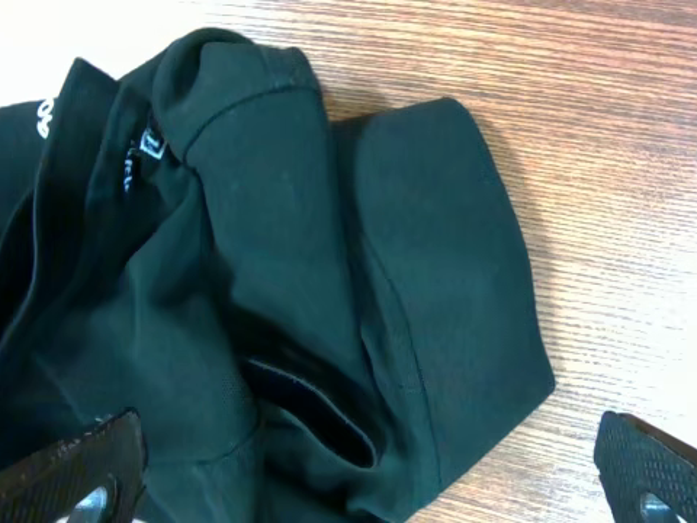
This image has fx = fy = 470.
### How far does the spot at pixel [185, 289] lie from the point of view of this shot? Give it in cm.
The camera is 18.3 cm from the spot at pixel [185, 289].

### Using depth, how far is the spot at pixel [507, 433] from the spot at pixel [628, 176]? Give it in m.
Best guess: 0.114 m.

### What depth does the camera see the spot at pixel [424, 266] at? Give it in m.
About 0.172 m from the camera.

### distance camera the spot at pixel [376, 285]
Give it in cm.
The depth is 17.5 cm.

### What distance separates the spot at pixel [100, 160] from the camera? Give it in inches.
7.6 in or so.

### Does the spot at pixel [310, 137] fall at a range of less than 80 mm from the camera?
No

